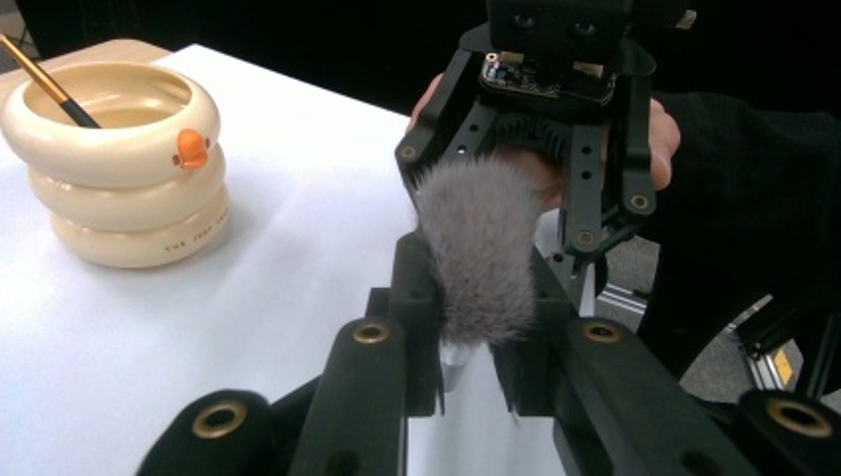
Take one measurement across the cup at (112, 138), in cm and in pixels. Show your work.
Physical size ≈ 12.3 cm
Edge pixels: (102, 63), (129, 266)
Size in the image = √((129 - 102)² + (266 - 63)²) = 205 px
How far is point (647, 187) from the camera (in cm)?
14.1
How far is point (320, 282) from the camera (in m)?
0.295
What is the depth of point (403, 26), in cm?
88.3
